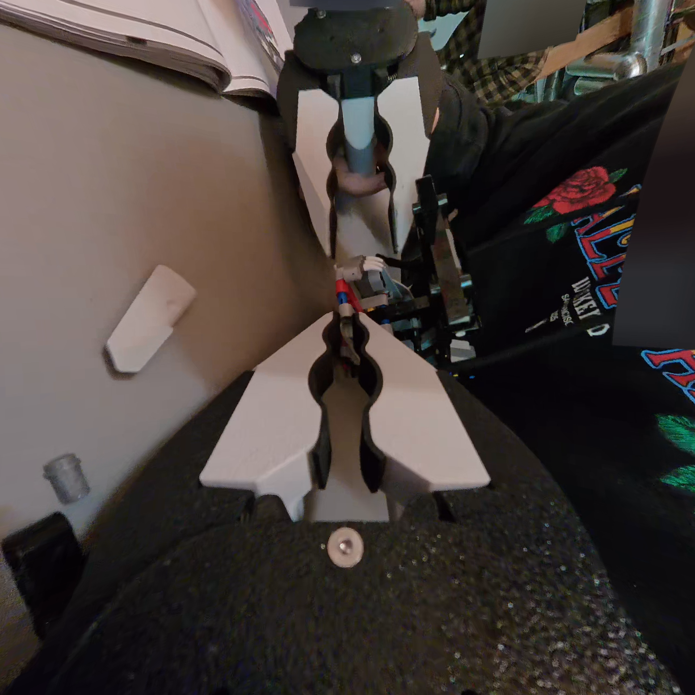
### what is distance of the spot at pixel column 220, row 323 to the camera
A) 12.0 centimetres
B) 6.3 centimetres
A

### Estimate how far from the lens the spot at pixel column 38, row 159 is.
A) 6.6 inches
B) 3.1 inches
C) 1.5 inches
B

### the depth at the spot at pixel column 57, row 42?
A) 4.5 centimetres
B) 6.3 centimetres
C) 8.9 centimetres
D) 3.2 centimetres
C

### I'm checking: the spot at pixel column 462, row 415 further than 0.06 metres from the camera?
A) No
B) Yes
B

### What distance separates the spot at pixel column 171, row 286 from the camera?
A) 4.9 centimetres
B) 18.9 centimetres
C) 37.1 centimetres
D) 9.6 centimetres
D

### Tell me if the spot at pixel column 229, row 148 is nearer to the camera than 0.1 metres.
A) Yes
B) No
B

